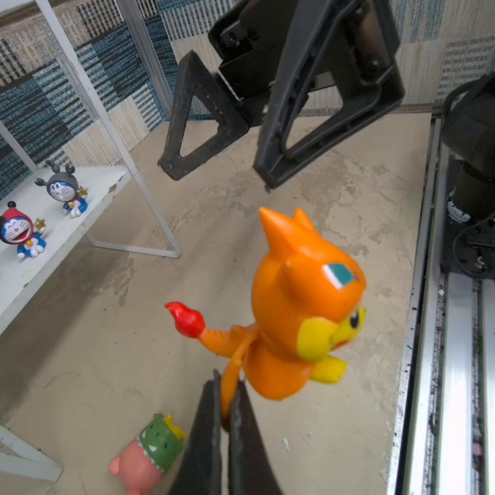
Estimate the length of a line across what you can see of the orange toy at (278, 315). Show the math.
Physical size ≈ 5.4 cm
Opposite edges: (225, 370), (341, 251)
Size in the image = sqrt((341 - 225)^2 + (370 - 251)^2) = 166 px
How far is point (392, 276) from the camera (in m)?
0.340
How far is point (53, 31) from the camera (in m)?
0.251
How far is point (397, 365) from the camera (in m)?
0.277
